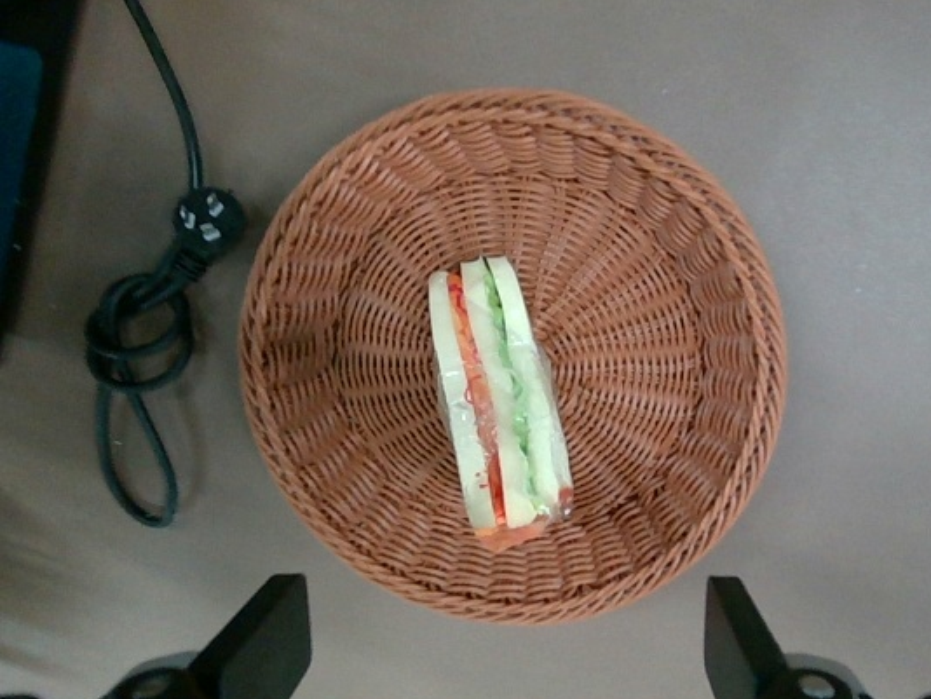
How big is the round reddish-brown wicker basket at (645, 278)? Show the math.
Actual size ≈ 28.9 cm
Edges: (241, 357), (783, 357)
Apparent size = 783 - 241 = 542 px
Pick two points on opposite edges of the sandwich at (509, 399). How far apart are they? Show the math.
Actual size ≈ 5.2 cm
Edges: (447, 413), (551, 391)
Apparent size = sqrt((551 - 447)^2 + (413 - 391)^2) = 106 px
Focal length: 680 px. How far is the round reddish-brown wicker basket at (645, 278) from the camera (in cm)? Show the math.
Depth = focal length * actual size / apparent size = 680 * 28.9 / 542 = 36.3 cm
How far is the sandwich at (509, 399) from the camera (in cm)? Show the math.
Depth = focal length * actual size / apparent size = 680 * 5.2 / 106 = 33.4 cm
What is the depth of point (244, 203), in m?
0.400
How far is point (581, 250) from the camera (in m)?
0.380
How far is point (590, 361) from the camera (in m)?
0.394
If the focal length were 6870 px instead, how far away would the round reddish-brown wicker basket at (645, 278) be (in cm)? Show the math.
Depth = focal length * actual size / apparent size = 6870 * 28.9 / 542 = 366.3 cm
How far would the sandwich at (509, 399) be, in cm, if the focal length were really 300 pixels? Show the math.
Depth = focal length * actual size / apparent size = 300 * 5.2 / 106 = 14.7 cm
